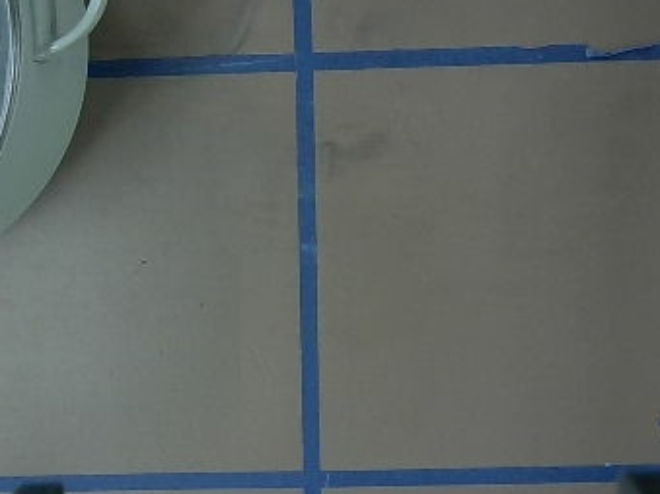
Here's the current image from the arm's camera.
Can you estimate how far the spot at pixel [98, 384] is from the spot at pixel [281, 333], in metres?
~0.109 m

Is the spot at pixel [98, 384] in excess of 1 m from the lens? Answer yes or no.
No

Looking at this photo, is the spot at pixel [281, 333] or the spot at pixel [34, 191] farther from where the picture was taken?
The spot at pixel [281, 333]

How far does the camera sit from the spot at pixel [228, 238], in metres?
~0.503 m

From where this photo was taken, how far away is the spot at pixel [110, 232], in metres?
~0.500 m

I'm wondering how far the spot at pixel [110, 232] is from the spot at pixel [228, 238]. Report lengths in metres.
~0.067 m

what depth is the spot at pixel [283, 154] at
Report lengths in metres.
~0.494 m

